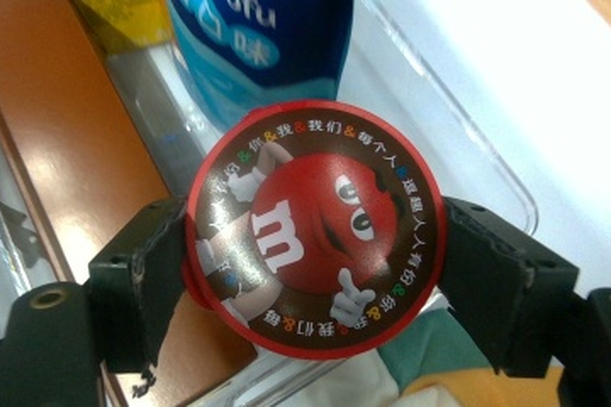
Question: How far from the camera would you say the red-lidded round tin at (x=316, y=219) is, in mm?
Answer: about 86 millimeters

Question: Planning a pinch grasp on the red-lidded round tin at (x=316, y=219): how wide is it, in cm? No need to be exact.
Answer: about 6 centimeters

